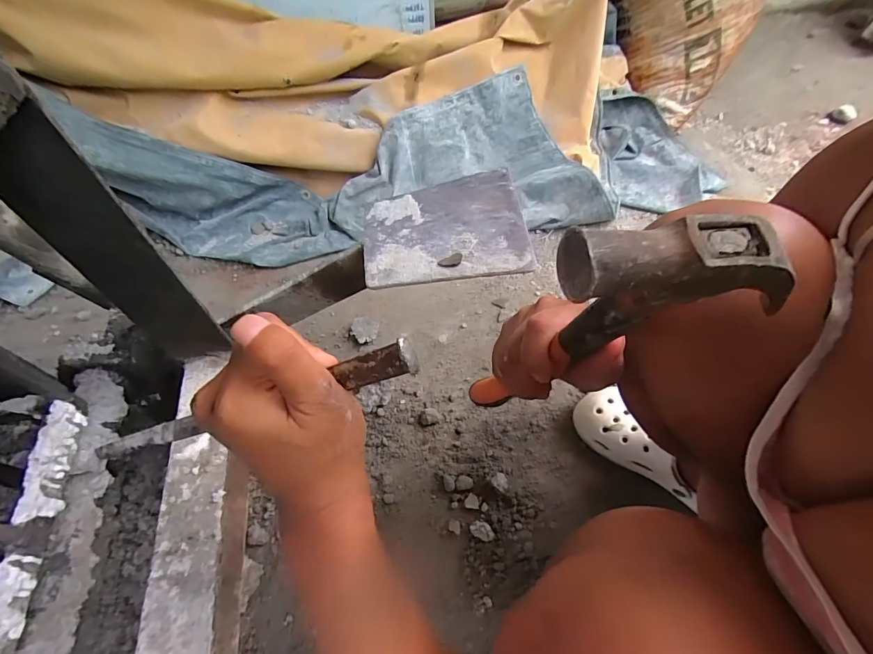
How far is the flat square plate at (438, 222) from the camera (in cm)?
38.5
